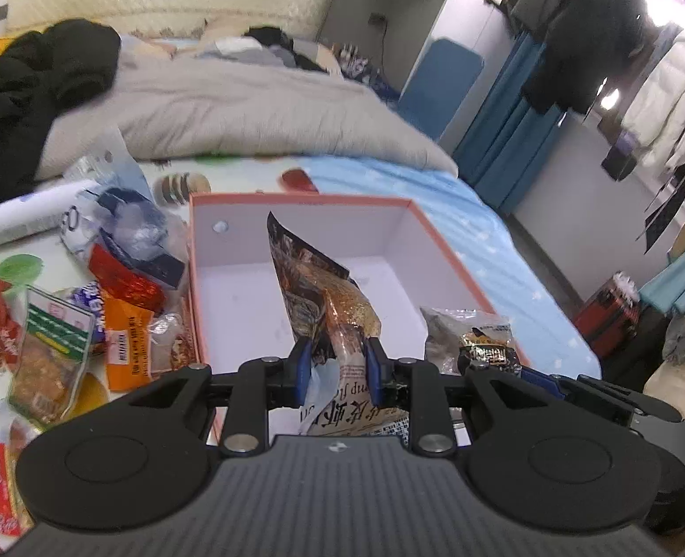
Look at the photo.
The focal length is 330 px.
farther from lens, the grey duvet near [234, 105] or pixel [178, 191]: the grey duvet near [234, 105]
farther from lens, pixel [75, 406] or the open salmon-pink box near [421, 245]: the open salmon-pink box near [421, 245]
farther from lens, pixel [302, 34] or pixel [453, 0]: pixel [302, 34]
